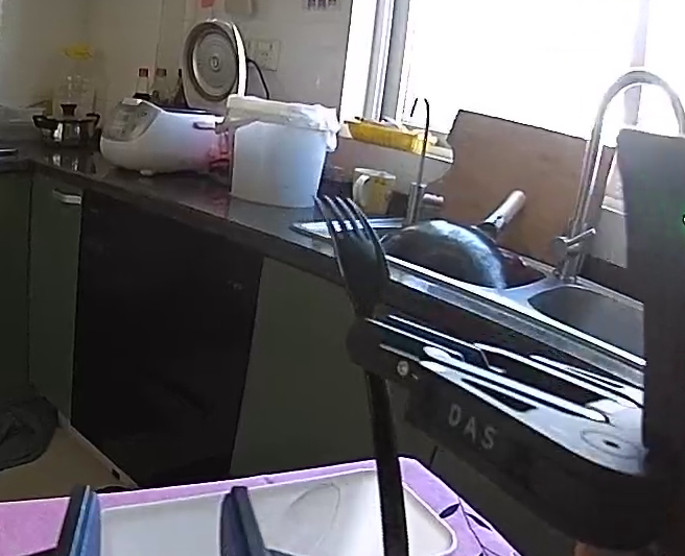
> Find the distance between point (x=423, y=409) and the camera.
0.6 feet
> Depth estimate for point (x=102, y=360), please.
4.8 feet
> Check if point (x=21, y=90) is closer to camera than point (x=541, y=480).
no
